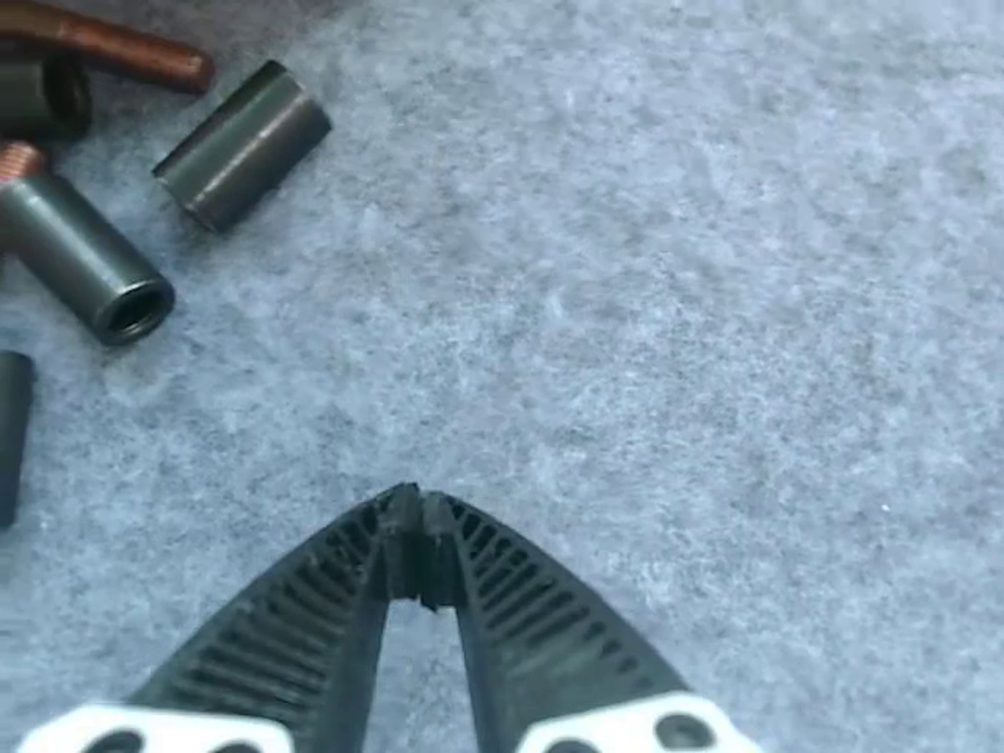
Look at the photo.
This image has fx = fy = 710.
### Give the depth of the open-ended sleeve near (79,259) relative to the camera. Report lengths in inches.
5.4 inches.

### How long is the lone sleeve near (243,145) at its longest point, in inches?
1.3 inches.

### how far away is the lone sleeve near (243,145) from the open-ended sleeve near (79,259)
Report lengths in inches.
1.5 inches.

